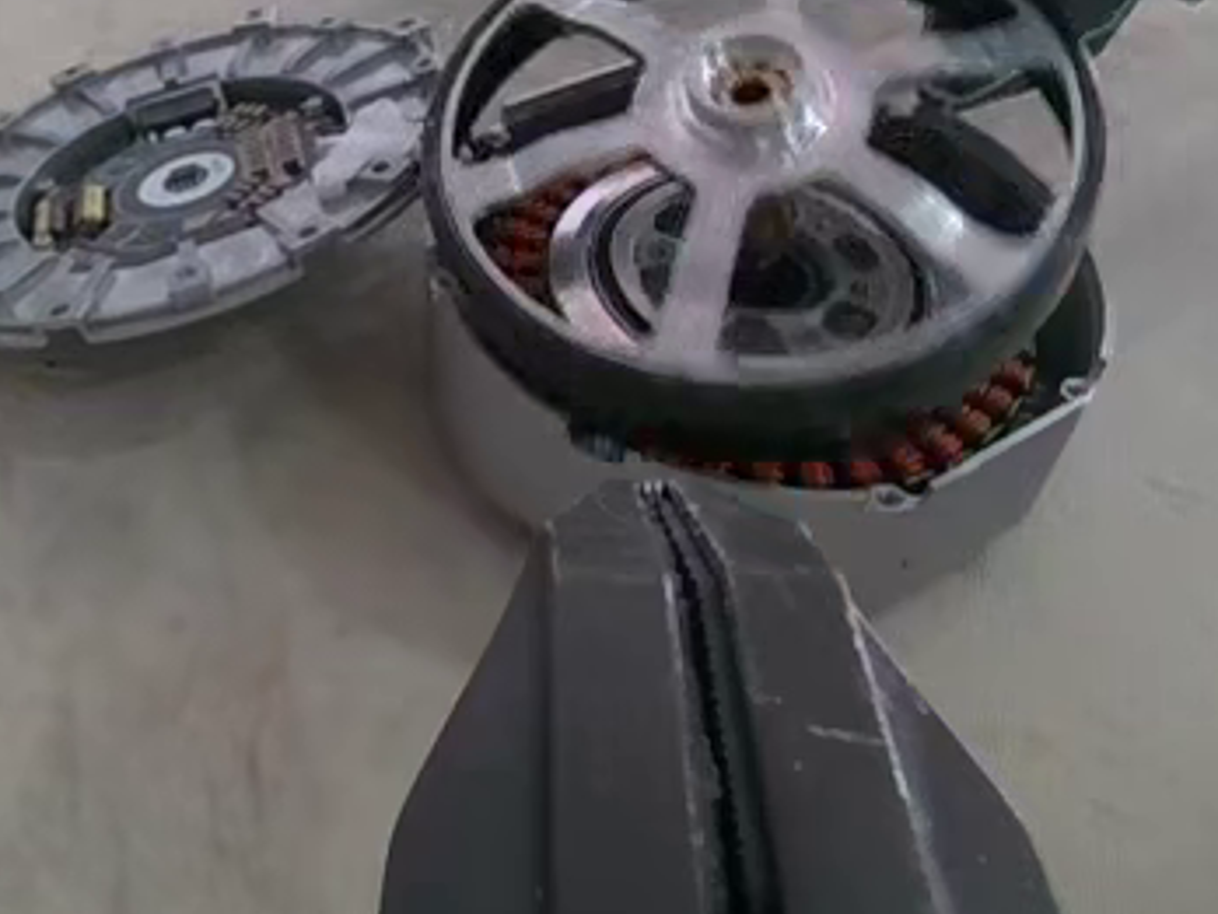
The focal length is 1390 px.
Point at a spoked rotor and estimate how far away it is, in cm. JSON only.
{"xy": [831, 134], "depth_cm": 15.9}
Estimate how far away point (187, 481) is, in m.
0.18
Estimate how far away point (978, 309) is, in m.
0.15
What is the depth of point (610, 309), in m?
0.16
